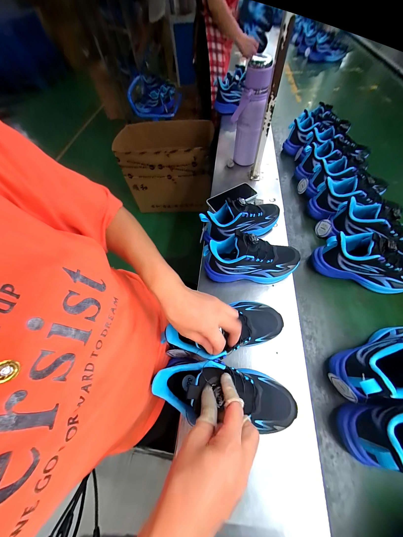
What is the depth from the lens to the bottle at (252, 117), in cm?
53.4
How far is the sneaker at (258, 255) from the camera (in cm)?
39.7
